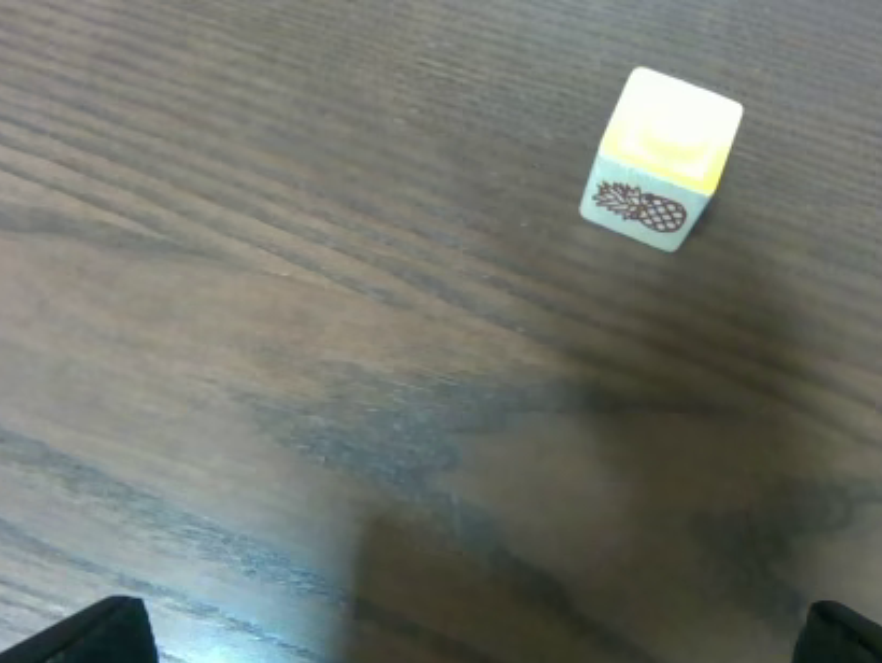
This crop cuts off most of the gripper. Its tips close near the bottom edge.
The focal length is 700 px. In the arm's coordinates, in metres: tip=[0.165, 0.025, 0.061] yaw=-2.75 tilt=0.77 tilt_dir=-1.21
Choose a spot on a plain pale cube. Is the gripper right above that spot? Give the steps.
Plain pale cube: pixel (674, 121)
Where the gripper would land: (452, 627)
Gap right in the image ~ 0.051 m
Gap up in the image ~ 0.118 m
Image right, in the arm's axes = (cos(yaw), sin(yaw)) = (cos(-2.75), sin(-2.75)) = (-0.924, -0.382)
Image up, in the arm's axes = (-sin(yaw), cos(yaw)) = (0.382, -0.924)
Move = gap right * image right + gap up * image up = 0.051 * (-0.924, -0.382) + 0.118 * (0.382, -0.924) = (-0.002, -0.129) m
New position = tip + move = (0.165, 0.025) + (-0.002, -0.129) = (0.163, -0.104) m
Length of the move = sqrt((-0.002)**2 + (-0.129)**2) = 0.129 m
Lined up (within 0.02 m)? 0.129 >= 0.02, so no
